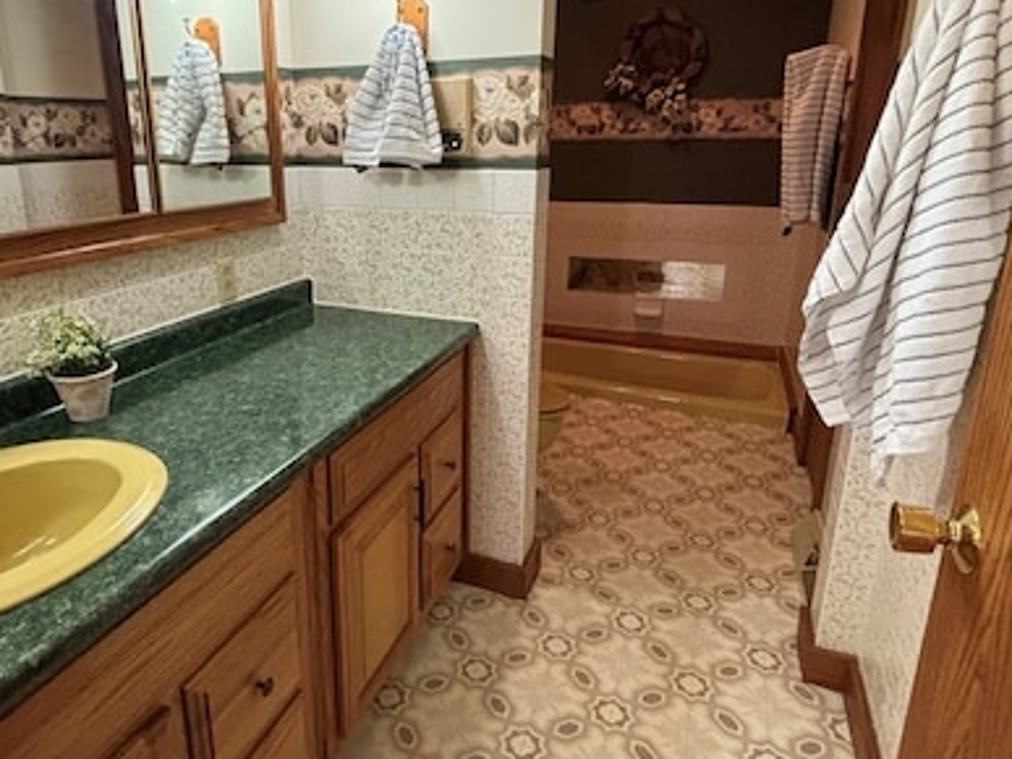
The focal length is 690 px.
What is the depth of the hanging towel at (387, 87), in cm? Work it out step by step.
Edges: (395, 23), (394, 166)
Real size ≈ 34.1 cm
Size in the image = √((395 − 394)² + (166 − 23)²) = 143 px
Depth = focal length × real size ÷ size in the image = 690 × 34.1 ÷ 143 = 164.5 cm
